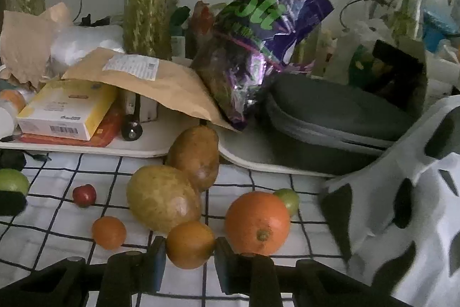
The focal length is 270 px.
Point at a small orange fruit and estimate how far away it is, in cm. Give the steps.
Location: (109, 232)
Opposite edges: (109, 216), (109, 250)
Size in pixels = 250 - 216 = 34 px
True size ≈ 2.7 cm
Depth = focal length × true size / size in pixels = 270 × 2.7 / 34 = 21.4 cm
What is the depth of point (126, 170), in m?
0.266
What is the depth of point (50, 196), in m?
0.237
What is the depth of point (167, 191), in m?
0.194
